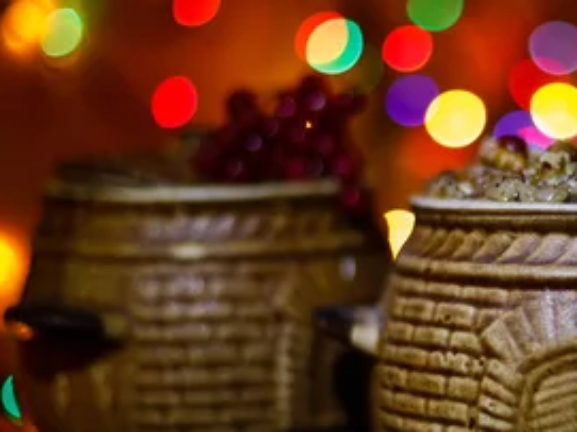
The range from the camera to the pot handle at (64,324) is 61.3 cm.
The spot at (188,309) has a depth from the camera of 62.4 cm.
The depth at the spot at (99,252) is 63.0 cm.
The direct distance between the spot at (99,252) and the pot handle at (64,324) works out to 2.7 cm.
The distance between the camera and the spot at (54,390) comes out to 63.6 cm.
The spot at (465,392) is at a depth of 55.8 cm.
